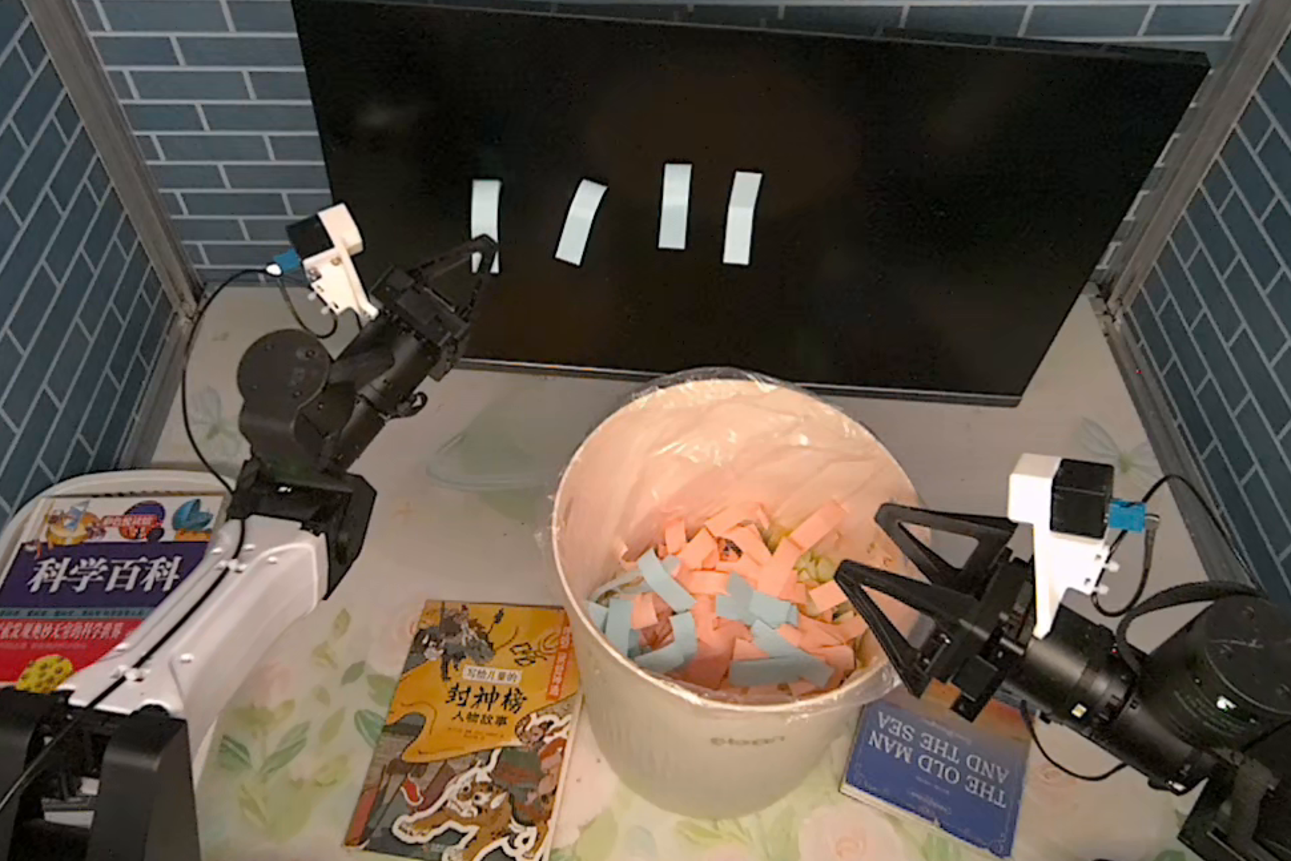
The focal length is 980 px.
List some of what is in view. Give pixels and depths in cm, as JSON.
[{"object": "yellow comic book", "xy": [469, 769], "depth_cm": 83.7}]
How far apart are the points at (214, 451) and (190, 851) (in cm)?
67.7
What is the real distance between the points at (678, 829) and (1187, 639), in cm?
49.8
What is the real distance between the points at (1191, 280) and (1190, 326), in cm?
5.4
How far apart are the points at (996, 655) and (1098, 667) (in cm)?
6.0
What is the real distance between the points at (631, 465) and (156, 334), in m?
0.731
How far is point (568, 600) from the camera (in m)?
0.637
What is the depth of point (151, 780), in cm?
42.2
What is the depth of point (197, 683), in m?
0.484
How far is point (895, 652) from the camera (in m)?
0.541
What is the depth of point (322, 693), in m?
0.900
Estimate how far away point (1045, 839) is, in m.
0.827
